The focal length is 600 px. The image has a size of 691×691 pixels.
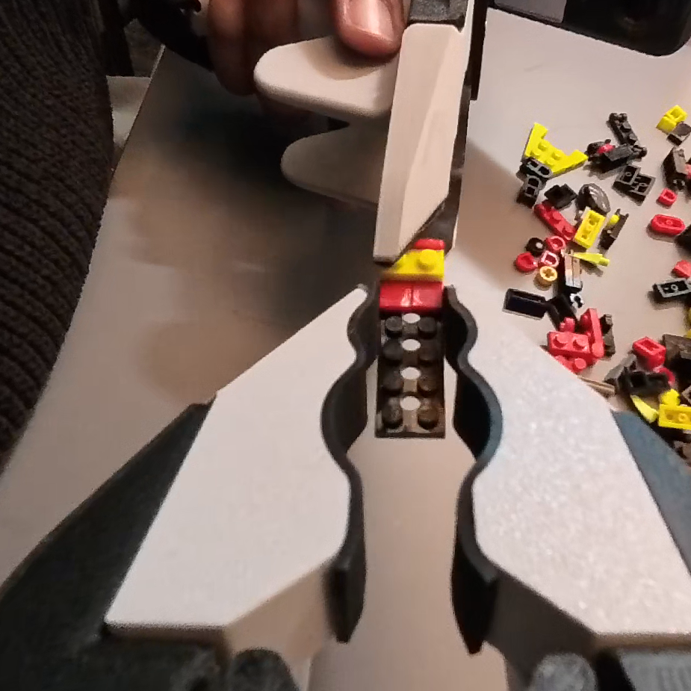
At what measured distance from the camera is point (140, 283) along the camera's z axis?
0.22 m

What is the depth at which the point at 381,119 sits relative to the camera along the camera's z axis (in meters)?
0.16

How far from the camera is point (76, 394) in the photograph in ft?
0.66

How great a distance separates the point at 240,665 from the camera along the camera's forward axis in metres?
0.06

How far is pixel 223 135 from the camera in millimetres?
260

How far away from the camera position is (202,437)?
9.2 centimetres

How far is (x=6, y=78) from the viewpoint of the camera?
194mm

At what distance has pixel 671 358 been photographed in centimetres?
22.7
